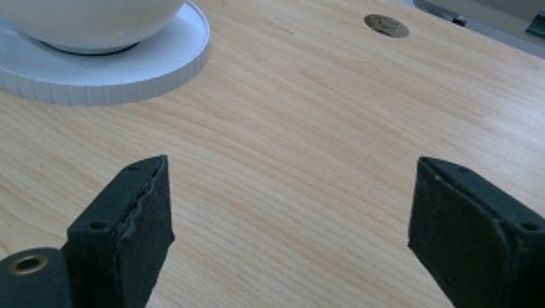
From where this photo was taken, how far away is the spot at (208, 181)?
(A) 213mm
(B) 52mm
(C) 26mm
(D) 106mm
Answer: (A) 213mm
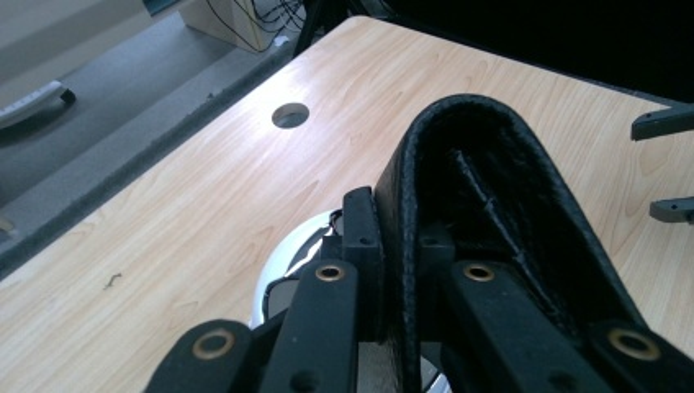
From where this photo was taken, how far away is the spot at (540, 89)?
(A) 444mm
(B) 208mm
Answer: (A) 444mm
